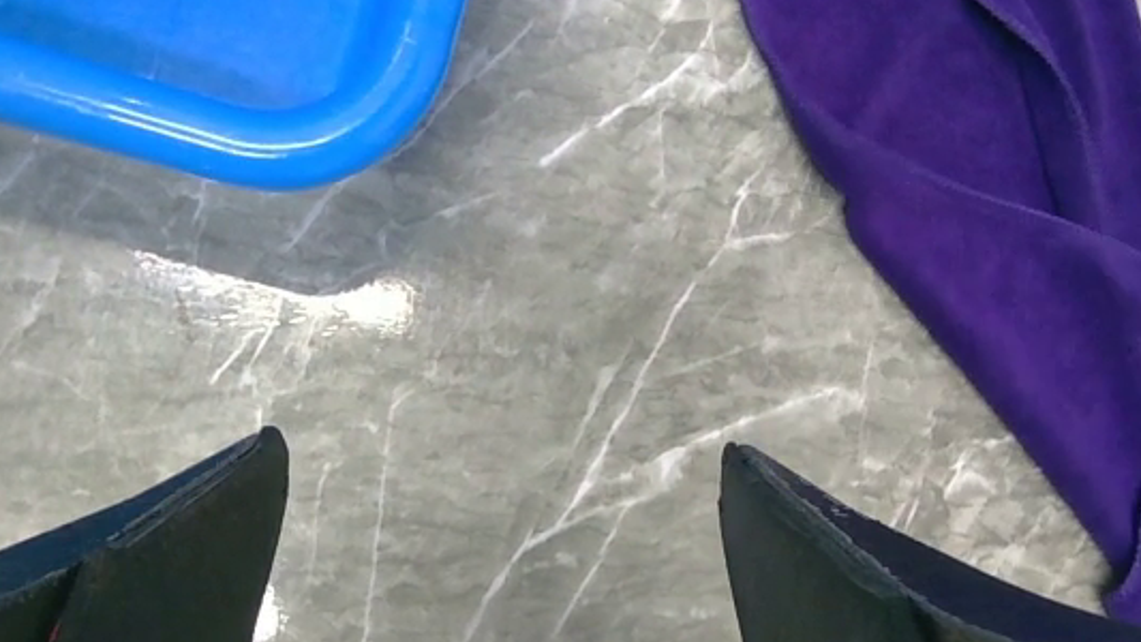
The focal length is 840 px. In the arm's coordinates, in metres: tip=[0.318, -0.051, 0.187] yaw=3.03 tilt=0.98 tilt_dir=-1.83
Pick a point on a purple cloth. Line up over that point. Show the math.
Purple cloth: pixel (938, 1)
Where the gripper would land: (420, 440)
Offset right in the picture: about 0.221 m
Offset up in the picture: about 0.196 m
Picture right, in the arm's axes = (cos(yaw), sin(yaw)) = (cos(3.03), sin(3.03)) = (-0.994, 0.111)
Picture up, in the arm's axes = (-sin(yaw), cos(yaw)) = (-0.111, -0.994)
Move = offset right * picture right + offset up * picture up = 0.221 * (-0.994, 0.111) + 0.196 * (-0.111, -0.994) = (-0.241, -0.170) m
Goal = tip + move = (0.318, -0.051) + (-0.241, -0.170) = (0.077, -0.221) m
Distance to move = sqrt((-0.241)^2 + (-0.170)^2) = 0.295 m
Lined up to begin with (within 0.02 m)? 0.295 >= 0.02, so no
